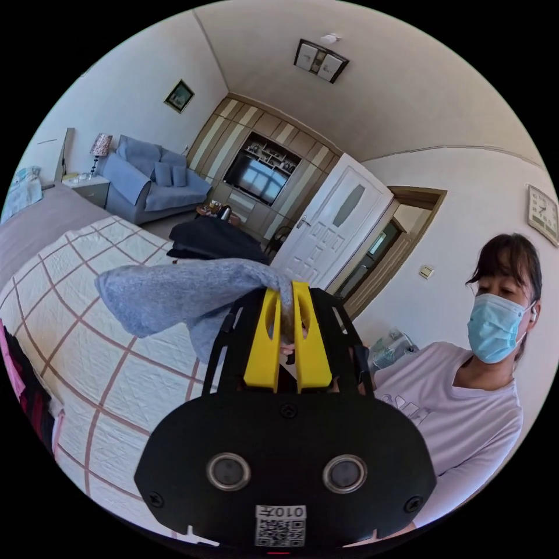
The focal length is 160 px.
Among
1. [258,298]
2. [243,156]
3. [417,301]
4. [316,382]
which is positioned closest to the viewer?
[316,382]

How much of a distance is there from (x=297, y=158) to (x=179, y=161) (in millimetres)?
2442

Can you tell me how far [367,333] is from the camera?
135.8cm

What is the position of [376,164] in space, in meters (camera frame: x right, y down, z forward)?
(1.789, -2.298, 2.268)

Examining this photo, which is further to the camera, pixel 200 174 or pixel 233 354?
pixel 200 174

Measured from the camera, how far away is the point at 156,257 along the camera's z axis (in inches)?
25.83

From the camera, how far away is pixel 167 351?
15.46 inches

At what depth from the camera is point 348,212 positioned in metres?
1.97

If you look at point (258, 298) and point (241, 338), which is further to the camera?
point (258, 298)

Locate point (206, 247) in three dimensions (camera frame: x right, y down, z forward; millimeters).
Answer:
(-278, -140, 553)

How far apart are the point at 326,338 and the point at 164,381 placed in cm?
47.1

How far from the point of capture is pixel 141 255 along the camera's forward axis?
1.962 feet

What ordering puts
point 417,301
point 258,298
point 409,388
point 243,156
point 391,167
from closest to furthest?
point 258,298
point 409,388
point 417,301
point 391,167
point 243,156

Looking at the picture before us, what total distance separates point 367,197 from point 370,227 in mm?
425

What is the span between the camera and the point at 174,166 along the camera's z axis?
2.04 meters

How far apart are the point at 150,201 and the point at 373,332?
2722mm

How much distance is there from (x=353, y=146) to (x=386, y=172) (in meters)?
1.13

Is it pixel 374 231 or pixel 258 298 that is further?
pixel 374 231

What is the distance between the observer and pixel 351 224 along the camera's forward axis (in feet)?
6.71

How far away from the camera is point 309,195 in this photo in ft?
10.75

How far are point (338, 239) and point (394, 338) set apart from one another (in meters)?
1.55

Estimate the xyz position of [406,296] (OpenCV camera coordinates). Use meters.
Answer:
(1.058, 0.087, 1.148)

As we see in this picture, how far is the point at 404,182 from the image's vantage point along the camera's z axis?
1515mm
